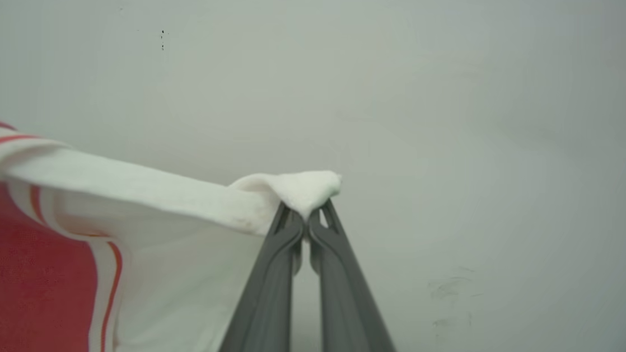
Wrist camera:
In terms of distance from the camera, does point x=467, y=93 exceed point x=598, y=325? no
How much more depth does point x=493, y=171 have than point x=503, y=23? I need it in centimeters. 7.8 centimetres
Give me the depth of point x=472, y=308. I need it in centimeters. 59.0 centimetres
Quick check: how far is point x=388, y=170 from point x=493, y=171? I need it in centimeters. 18.9 centimetres
